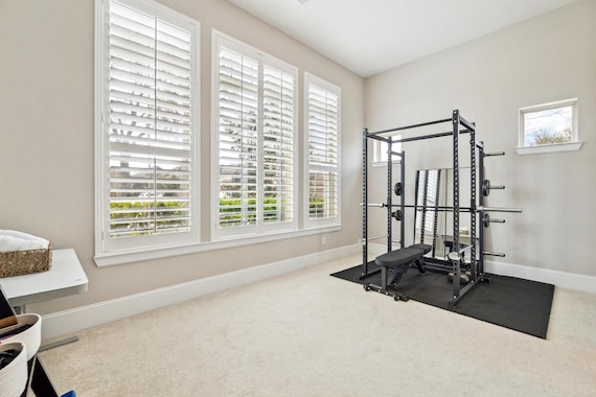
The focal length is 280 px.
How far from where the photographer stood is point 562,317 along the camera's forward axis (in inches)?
92.2

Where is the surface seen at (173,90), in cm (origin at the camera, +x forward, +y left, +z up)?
(266, 116, 101)

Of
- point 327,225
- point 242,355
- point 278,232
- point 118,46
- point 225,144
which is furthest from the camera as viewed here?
point 327,225

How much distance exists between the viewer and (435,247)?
3943 millimetres

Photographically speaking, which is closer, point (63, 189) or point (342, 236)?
point (63, 189)

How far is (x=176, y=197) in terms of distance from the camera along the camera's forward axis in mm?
2704

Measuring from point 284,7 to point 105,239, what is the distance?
117 inches

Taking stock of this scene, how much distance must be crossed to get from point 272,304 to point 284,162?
175 cm

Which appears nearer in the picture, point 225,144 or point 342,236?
point 225,144

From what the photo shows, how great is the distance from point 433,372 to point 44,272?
2.32 metres

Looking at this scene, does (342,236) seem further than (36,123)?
Yes

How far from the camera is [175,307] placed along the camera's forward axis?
2663mm

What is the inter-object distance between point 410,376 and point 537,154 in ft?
10.1

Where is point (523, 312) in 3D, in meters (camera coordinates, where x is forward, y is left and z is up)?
(2.41, -1.96, -0.99)

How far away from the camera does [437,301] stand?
271 cm

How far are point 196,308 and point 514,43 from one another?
4.69 m

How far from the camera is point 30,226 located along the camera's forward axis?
207 centimetres

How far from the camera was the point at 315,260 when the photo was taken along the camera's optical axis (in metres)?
4.12

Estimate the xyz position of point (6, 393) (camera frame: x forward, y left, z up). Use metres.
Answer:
(0.65, 0.63, -0.42)

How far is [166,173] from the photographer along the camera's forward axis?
8.65 feet

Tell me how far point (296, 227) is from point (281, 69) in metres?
2.07

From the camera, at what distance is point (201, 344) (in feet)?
6.64

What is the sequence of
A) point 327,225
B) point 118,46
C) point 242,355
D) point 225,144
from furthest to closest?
1. point 327,225
2. point 225,144
3. point 118,46
4. point 242,355
